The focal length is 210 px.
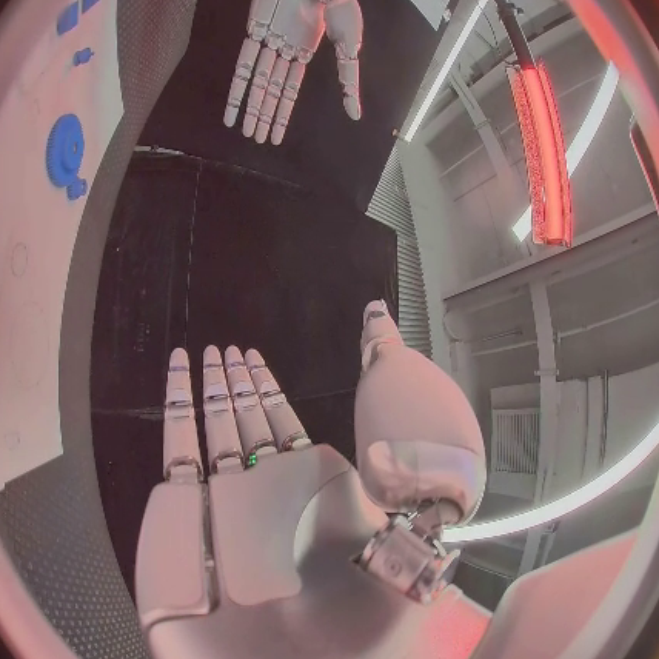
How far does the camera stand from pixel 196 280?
668 mm

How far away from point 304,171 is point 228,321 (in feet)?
2.326

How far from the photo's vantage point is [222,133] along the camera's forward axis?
0.650 metres

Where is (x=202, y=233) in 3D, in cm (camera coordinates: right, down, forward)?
(-49.7, -30.5, 68.8)

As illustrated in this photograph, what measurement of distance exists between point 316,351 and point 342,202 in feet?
2.444

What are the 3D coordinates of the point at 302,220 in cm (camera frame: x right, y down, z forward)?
(-13.1, -43.4, 97.5)

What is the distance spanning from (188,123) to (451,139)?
9.220 ft

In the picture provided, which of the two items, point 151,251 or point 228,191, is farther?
point 228,191

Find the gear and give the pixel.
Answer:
(66, 156)

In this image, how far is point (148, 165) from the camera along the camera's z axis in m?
0.541

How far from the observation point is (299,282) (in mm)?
927

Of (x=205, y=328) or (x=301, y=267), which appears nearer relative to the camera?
(x=205, y=328)

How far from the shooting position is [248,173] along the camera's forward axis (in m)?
0.828

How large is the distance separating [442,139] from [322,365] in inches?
109.94

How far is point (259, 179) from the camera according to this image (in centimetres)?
85.8

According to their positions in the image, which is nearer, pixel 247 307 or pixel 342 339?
pixel 247 307

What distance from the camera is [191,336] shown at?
0.646m

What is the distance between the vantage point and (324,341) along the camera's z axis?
965mm
